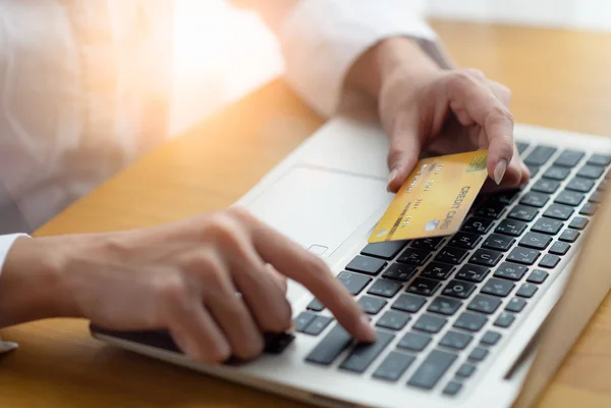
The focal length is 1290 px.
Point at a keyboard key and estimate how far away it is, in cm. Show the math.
Pixel: (366, 353)
Edges: (341, 368), (393, 335)
Apparent size = √((393 - 341)² + (368 - 335)²) = 62 px
Actual size ≈ 3.2 cm
Distance = focal length · actual size / apparent size = 1290 · 3.2 / 62 = 66.6 cm
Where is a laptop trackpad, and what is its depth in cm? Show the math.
Pixel: (319, 206)
Edges: (251, 211), (388, 200)
Apparent size = √((388 - 251)² + (211 - 200)²) = 137 px
Actual size ≈ 8.9 cm
Distance = focal length · actual size / apparent size = 1290 · 8.9 / 137 = 83.8 cm
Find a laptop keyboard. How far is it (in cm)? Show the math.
Pixel: (460, 279)
Edges: (329, 368), (610, 160)
Apparent size = √((610 - 329)² + (368 - 160)²) = 350 px
Actual size ≈ 19.4 cm
Distance = focal length · actual size / apparent size = 1290 · 19.4 / 350 = 71.5 cm
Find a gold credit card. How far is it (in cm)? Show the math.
Pixel: (434, 198)
Edges: (370, 242), (487, 155)
Apparent size = √((487 - 370)² + (242 - 155)²) = 146 px
Actual size ≈ 8.6 cm
Distance = focal length · actual size / apparent size = 1290 · 8.6 / 146 = 76.0 cm
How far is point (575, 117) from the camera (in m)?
0.962
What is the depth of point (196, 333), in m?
0.654
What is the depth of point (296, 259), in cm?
67.2
